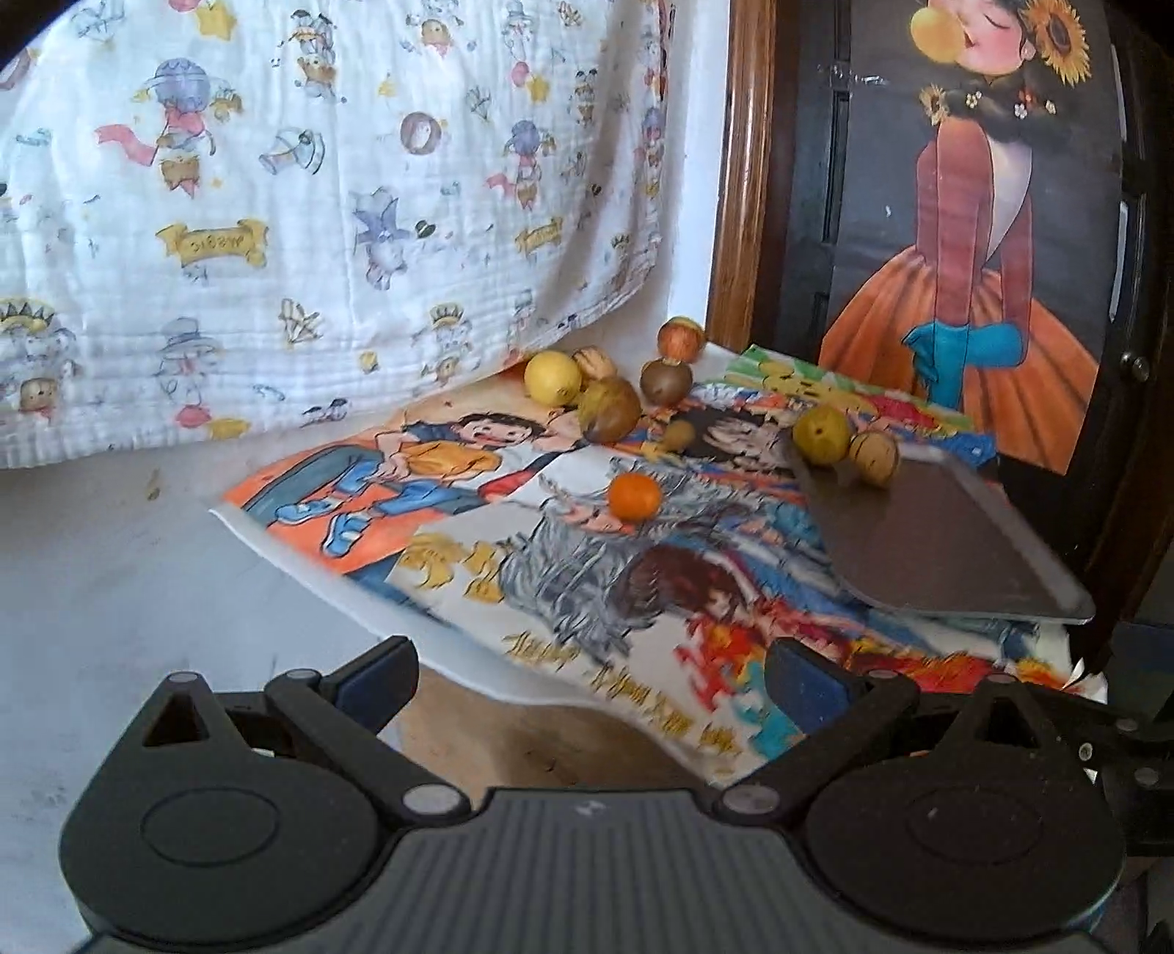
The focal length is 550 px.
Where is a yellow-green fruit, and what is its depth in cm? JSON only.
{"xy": [821, 435], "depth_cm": 42.4}
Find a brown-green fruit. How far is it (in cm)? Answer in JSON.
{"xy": [609, 412], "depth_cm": 42.7}
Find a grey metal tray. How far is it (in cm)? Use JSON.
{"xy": [935, 544], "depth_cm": 33.8}
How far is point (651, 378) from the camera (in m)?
0.55
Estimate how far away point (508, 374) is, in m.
0.54
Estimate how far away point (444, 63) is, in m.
0.29
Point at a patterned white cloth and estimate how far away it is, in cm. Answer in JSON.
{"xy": [266, 213], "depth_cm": 24.6}
